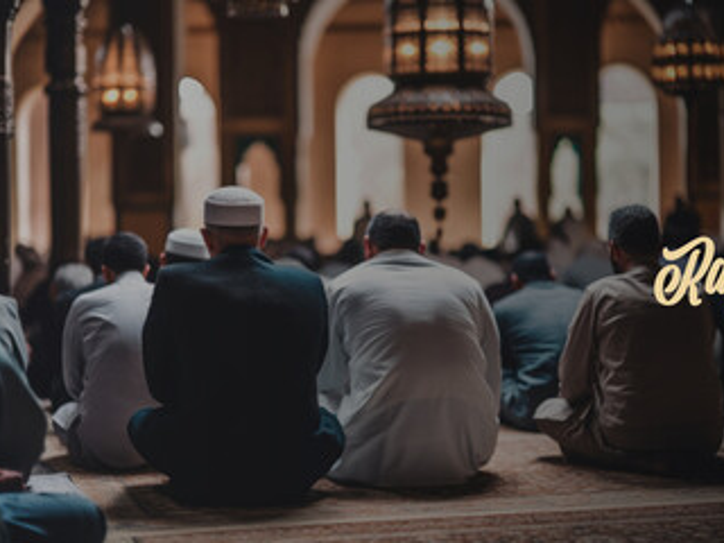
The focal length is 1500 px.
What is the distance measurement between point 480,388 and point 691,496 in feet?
2.66

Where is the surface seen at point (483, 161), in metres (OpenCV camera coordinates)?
(1.59, -1.45, 19.85)

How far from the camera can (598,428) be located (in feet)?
17.8

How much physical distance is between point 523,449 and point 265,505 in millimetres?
1681

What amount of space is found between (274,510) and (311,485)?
0.17 meters

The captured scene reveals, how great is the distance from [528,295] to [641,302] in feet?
5.71

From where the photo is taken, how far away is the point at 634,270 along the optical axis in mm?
5214

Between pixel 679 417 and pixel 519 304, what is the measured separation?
5.57 ft

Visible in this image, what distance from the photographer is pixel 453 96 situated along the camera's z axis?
294 inches

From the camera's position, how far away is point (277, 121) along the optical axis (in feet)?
49.6

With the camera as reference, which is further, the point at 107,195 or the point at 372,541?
the point at 107,195

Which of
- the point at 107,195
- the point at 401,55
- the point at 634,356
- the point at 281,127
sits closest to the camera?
the point at 634,356

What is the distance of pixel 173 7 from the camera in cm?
1435

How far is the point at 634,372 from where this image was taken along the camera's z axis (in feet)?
17.2

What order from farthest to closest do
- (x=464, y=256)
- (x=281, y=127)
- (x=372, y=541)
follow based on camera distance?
(x=281, y=127) → (x=464, y=256) → (x=372, y=541)

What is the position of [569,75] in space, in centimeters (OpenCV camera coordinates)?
(210, -198, 1529)

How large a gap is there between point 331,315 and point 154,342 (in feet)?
2.91

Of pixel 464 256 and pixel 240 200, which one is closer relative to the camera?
pixel 240 200

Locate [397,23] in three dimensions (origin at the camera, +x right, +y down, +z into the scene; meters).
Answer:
(0.18, -1.26, 7.67)

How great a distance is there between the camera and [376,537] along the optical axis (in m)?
4.35

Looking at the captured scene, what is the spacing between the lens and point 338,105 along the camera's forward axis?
1950cm

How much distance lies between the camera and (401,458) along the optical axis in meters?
5.18

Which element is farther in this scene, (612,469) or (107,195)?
(107,195)
